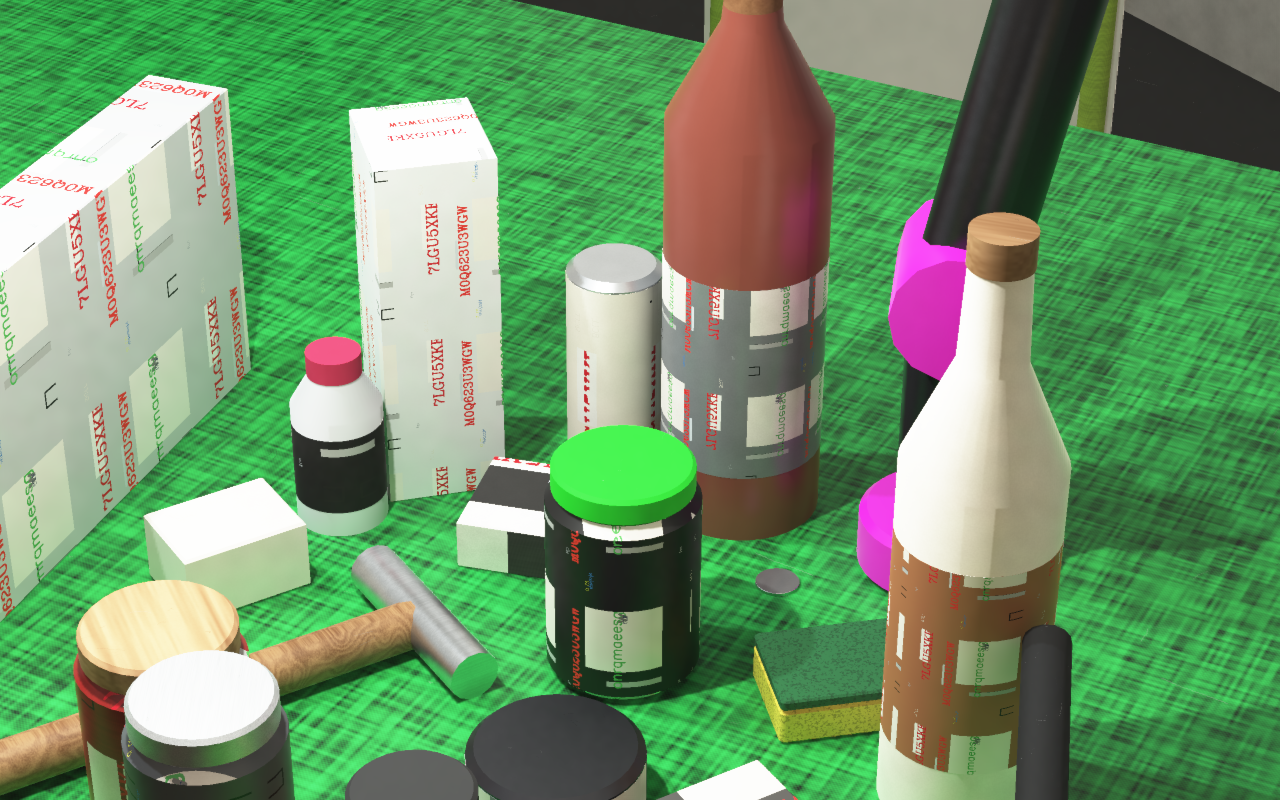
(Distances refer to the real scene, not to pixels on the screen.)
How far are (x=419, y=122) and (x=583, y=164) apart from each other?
0.427 meters

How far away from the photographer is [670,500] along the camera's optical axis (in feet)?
4.162

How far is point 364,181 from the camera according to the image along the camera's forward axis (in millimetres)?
1406

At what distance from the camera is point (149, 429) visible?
4.885 feet

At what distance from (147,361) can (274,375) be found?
0.131 m

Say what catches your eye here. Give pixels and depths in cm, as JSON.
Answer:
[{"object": "block", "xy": [231, 543], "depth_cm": 136.9}, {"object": "box", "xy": [430, 291], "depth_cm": 141.2}]

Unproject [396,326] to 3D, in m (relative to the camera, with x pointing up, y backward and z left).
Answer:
(0.039, -1.418, 0.130)

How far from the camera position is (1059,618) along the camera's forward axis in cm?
138.4

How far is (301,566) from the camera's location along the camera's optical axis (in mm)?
1397

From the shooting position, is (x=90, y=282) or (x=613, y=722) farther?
(x=90, y=282)

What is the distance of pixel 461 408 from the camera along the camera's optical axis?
1.454 meters

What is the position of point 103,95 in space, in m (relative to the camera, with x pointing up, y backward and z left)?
(0.221, -1.927, 0.389)

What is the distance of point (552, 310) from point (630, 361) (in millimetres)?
232

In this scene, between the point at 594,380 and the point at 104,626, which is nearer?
the point at 104,626

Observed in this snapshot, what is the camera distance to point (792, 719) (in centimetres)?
128.6

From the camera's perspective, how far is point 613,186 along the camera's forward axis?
1.807 meters

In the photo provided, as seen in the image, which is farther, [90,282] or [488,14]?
[488,14]

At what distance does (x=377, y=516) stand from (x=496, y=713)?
0.738 ft
